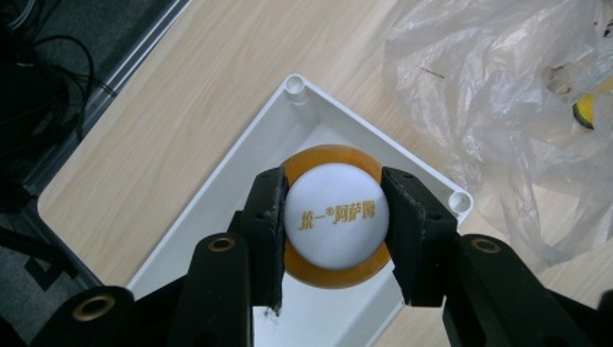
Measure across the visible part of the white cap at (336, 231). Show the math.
Physical size ≈ 3.1 cm
Edge pixels: (336, 164), (336, 269)
Apparent size = 269 − 164 = 105 px
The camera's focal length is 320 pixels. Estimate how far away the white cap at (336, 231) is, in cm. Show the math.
Depth = focal length × physical size / apparent size = 320 × 3.1 / 105 = 9.4 cm
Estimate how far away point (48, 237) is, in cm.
114.9
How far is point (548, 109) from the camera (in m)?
0.26
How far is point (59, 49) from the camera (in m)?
1.23
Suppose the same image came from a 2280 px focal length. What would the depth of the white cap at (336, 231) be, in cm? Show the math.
Depth = focal length × physical size / apparent size = 2280 × 3.1 / 105 = 67.3 cm
